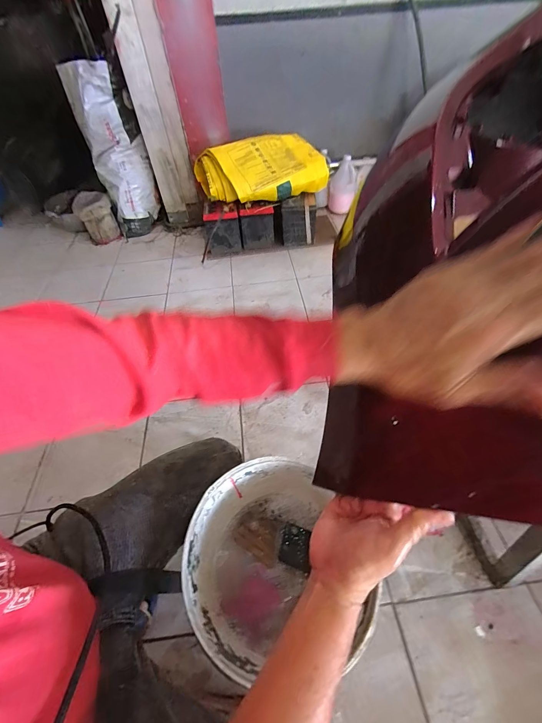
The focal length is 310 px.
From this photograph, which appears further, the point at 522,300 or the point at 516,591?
the point at 516,591

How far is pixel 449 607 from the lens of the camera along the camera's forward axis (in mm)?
650

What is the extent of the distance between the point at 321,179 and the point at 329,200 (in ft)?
1.384

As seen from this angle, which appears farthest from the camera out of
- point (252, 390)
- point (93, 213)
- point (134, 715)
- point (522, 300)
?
point (93, 213)

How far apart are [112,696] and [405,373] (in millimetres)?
484

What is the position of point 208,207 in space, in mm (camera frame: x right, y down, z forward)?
(-294, -721, 1427)

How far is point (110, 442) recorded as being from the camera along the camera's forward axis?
0.930 m

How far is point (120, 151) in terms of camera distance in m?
1.418

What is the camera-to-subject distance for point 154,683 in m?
0.356

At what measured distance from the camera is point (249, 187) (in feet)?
4.246

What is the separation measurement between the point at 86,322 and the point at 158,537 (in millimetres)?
413

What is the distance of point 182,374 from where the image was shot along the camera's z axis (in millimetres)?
282

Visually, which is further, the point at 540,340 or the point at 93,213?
the point at 93,213

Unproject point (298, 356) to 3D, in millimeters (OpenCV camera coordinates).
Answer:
(24, -4, 268)

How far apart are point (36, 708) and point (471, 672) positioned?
2.435 ft

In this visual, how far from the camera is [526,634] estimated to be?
24.13 inches

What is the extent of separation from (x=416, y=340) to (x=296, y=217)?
4.489ft

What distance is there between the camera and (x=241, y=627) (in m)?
0.540

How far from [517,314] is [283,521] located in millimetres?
582

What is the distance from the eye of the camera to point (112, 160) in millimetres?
1433

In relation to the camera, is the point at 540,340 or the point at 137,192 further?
the point at 137,192

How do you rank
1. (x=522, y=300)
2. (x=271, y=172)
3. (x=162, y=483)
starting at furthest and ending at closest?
1. (x=271, y=172)
2. (x=162, y=483)
3. (x=522, y=300)

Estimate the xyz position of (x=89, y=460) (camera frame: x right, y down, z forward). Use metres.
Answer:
(-0.535, 0.291, 0.900)
